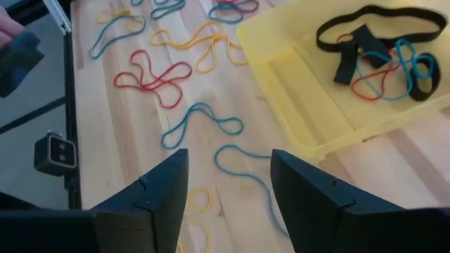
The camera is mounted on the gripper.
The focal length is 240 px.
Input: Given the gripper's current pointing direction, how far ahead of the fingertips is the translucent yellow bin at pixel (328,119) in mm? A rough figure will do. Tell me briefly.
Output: Roughly 177 mm.
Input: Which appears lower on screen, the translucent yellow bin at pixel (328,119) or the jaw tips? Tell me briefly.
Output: In the shot, the jaw tips appear lower than the translucent yellow bin at pixel (328,119).
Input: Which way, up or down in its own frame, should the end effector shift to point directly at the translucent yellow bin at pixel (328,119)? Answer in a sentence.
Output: It's down in the gripper's frame.
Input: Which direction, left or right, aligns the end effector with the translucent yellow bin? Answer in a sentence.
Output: Pretty sure it's right.
